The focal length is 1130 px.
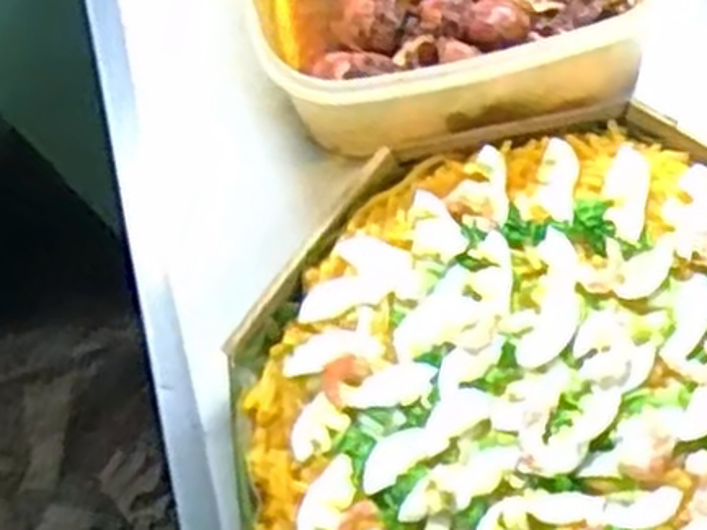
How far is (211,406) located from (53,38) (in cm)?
36.7

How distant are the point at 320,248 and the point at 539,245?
4.20 inches

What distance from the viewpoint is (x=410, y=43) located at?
0.59 m

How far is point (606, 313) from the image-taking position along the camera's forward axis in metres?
0.52

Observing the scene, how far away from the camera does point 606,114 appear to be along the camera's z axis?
0.57 metres

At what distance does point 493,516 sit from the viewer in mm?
499

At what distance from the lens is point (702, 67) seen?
0.62 m

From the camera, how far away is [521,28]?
0.58 metres

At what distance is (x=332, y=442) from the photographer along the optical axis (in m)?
0.52

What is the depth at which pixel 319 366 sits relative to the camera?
533mm

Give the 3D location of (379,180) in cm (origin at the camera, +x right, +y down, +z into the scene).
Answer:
(1.4, -4.3, 56.6)

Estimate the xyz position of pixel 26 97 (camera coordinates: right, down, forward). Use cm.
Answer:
(-22.9, -12.2, 84.7)

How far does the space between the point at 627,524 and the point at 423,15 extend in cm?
28.0

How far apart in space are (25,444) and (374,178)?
2.960ft

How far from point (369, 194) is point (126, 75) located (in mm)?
172

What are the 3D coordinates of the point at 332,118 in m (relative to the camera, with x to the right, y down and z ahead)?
(-0.010, -0.076, 0.589)

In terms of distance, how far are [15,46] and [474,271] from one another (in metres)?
0.43

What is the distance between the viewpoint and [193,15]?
667mm
